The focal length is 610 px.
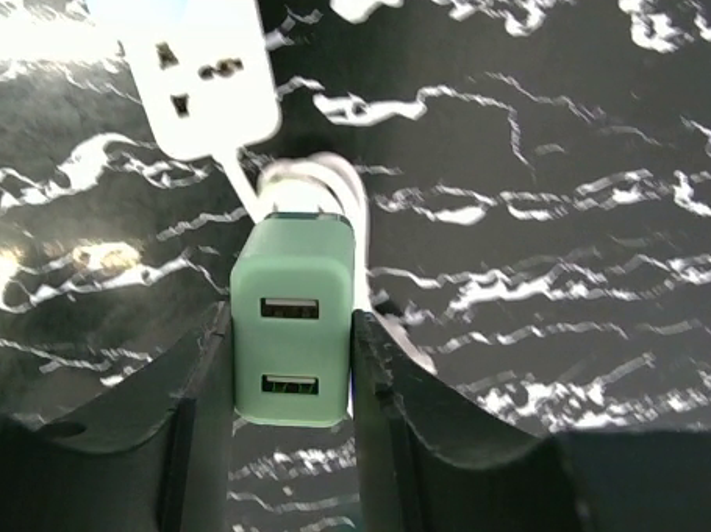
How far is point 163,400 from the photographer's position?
87 mm

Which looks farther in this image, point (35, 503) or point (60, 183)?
point (60, 183)

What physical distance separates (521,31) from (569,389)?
265 mm

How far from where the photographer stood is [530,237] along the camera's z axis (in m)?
0.35

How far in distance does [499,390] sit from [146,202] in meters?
0.27

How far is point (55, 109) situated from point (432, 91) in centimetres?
16.6

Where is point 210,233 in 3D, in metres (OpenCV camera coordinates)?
(-0.071, -0.016, 0.291)

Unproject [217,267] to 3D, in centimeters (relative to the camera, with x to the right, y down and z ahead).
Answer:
(-6.9, 0.1, 30.3)

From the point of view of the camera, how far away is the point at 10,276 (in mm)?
271

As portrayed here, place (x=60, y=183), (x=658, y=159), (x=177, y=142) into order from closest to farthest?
(x=177, y=142)
(x=60, y=183)
(x=658, y=159)

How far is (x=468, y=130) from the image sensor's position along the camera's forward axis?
30.2 centimetres

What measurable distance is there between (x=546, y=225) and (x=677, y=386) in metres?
0.22

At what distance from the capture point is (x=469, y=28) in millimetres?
273

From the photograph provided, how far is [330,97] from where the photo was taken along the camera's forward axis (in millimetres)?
271

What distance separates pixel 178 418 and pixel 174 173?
0.21 metres

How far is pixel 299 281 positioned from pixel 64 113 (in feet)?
0.56

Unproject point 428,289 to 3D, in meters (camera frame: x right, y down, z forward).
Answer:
(0.041, 0.013, 0.353)

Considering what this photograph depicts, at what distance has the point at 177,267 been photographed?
0.30 meters

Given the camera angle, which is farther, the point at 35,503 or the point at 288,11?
the point at 288,11

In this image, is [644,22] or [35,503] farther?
[644,22]

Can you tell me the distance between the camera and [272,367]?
0.13 metres

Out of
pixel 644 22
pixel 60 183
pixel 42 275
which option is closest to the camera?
pixel 60 183

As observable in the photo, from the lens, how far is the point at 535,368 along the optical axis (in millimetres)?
422
